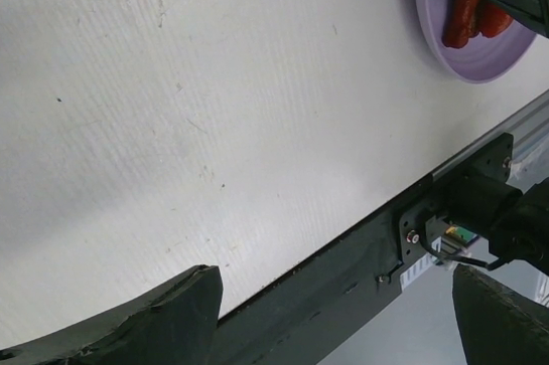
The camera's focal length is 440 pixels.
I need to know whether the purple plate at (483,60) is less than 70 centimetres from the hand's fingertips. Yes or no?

Yes.

